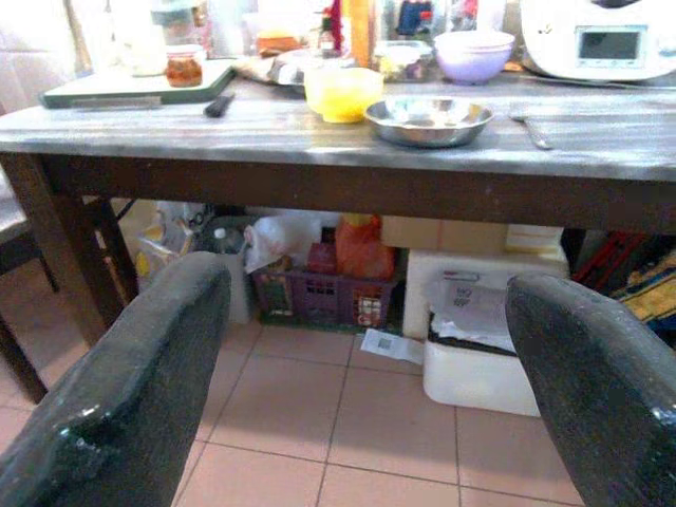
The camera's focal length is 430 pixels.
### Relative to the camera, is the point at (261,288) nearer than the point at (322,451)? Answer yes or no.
No

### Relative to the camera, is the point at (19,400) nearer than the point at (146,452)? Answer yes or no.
No

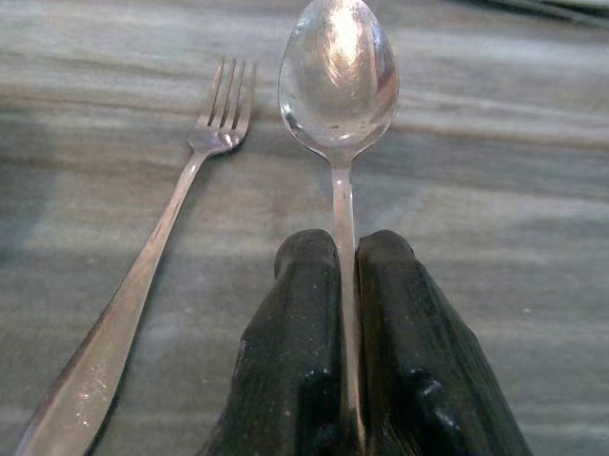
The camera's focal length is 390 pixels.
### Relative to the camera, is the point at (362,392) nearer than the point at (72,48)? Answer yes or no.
Yes

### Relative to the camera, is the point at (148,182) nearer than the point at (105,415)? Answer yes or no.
No

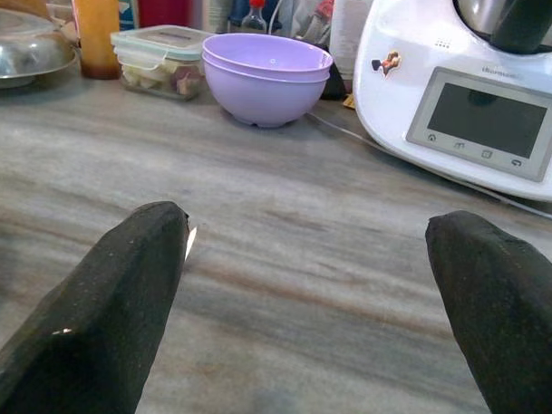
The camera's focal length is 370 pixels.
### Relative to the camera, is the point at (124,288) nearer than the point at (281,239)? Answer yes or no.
Yes

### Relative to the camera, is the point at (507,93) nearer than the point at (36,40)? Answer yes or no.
Yes

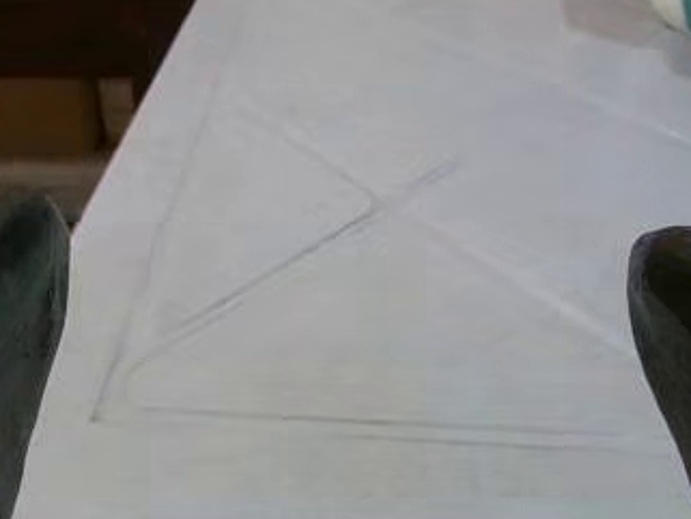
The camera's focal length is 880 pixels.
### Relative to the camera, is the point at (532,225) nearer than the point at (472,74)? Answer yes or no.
Yes

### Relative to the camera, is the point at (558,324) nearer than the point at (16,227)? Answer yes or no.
No

